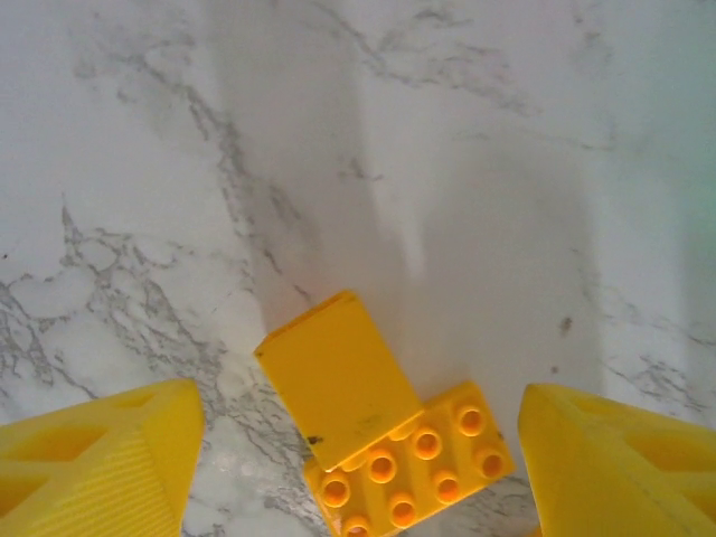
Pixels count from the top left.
Q1. Give me the depth of the point at (691, 235). A rough figure will do.
A1. Roughly 6 inches.

Q2. What's the distance to the smooth brick seen at (337, 375) from the camera position? A rough figure will do.
A2. Roughly 5 inches.

Q3. Is the point at (341, 190) more distant from the camera than 3 inches? Write 1 for yes and 0 for no.
A3. 1

Q4. I want to know how far the studded brick seen at (416, 476) is from the camera. A rough figure will do.
A4. Roughly 6 inches.

